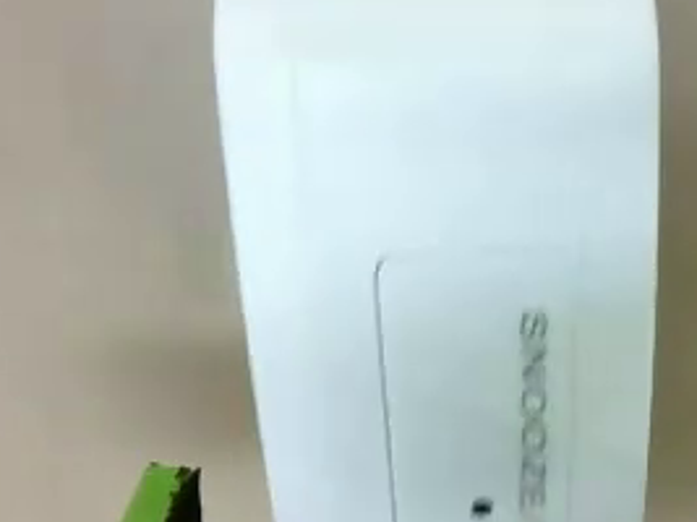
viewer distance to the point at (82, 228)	183 millimeters
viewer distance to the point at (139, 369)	193 millimeters
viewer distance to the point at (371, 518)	114 millimeters
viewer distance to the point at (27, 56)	172 millimeters
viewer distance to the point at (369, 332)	105 millimeters
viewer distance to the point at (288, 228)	103 millimeters
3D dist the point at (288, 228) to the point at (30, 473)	136 millimeters
